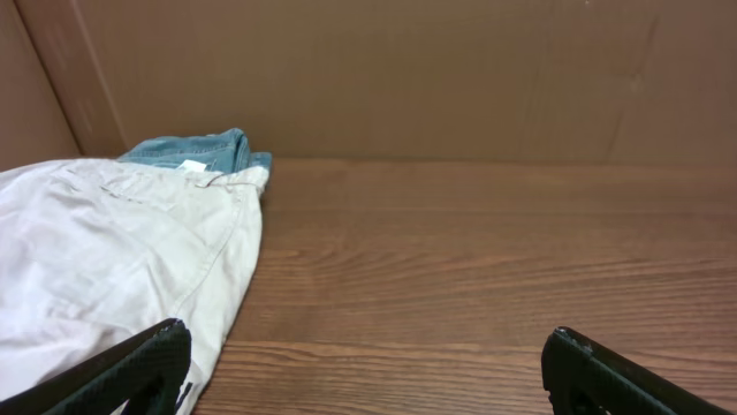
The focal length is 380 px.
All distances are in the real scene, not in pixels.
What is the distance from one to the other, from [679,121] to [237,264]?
2.212 ft

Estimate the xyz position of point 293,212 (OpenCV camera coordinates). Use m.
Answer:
(-0.100, 0.005, 0.483)

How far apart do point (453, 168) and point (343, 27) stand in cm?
27.0

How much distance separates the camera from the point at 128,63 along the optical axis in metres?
0.586

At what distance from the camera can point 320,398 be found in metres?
0.262

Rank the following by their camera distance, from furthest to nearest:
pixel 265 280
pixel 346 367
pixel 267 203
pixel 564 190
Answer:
pixel 564 190 > pixel 267 203 > pixel 265 280 > pixel 346 367

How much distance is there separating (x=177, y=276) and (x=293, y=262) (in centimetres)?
11.0

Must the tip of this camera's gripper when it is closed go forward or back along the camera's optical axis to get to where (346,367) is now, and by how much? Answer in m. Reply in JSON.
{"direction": "forward", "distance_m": 0.188}

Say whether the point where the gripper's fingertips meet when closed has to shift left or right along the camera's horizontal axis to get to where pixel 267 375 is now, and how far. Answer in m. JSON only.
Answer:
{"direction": "left", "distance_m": 0.076}

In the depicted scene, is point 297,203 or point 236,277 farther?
point 297,203

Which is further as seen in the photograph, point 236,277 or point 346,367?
point 236,277

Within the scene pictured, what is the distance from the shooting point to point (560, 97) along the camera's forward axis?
0.567 metres

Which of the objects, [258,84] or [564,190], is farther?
[258,84]

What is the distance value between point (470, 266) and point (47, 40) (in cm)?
71.2

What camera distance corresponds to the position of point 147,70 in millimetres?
588

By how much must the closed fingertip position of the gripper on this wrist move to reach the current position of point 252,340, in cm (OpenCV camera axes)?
(-9.5, 7.4, 20.9)

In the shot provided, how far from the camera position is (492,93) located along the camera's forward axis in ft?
1.869

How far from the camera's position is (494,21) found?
0.519 metres

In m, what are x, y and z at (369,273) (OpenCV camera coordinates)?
(-0.001, 0.066, 0.380)

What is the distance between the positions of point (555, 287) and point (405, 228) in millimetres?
172

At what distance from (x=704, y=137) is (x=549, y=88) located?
0.879 ft

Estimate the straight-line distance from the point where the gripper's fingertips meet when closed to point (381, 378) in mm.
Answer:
203

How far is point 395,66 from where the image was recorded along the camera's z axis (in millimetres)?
559

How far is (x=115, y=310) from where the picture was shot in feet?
0.943

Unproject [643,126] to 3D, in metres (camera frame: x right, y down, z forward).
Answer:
(0.429, -0.129, 0.582)

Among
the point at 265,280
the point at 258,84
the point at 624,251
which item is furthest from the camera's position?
the point at 258,84

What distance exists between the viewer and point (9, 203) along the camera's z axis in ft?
1.214
